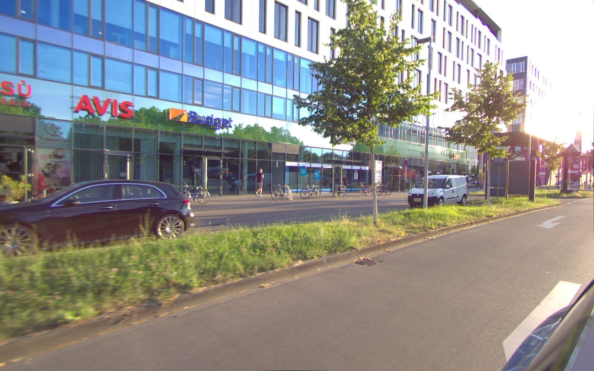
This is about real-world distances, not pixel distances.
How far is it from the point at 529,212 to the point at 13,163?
25.4m

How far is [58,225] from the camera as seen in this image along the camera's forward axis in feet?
18.9

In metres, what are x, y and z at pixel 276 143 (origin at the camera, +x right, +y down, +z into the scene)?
(-1.24, -2.79, 23.17)

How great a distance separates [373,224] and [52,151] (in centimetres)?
1528

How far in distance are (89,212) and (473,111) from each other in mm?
16988

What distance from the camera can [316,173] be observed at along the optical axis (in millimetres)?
26023

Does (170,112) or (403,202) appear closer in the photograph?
(170,112)

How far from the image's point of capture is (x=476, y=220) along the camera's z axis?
10979mm

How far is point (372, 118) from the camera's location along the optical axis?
924 cm

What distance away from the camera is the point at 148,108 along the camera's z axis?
56.9 ft

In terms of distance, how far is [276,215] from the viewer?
1236 cm

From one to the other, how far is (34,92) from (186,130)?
7.17 meters

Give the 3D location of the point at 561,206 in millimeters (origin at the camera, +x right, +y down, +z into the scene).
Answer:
(15726, 1390, 17958)

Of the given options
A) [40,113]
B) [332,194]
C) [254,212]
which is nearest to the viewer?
[254,212]

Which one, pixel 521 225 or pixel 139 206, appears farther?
pixel 521 225

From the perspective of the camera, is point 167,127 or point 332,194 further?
point 332,194

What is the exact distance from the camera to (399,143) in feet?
112

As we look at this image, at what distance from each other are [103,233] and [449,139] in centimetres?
1594

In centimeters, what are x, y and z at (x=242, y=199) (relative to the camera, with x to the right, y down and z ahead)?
(-297, 100, 1804)

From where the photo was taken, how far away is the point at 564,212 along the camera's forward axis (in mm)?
14323

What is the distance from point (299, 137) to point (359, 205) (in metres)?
9.38

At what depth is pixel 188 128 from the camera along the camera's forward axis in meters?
18.8

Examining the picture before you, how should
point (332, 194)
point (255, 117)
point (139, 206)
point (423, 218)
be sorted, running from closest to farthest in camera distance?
point (139, 206) → point (423, 218) → point (255, 117) → point (332, 194)
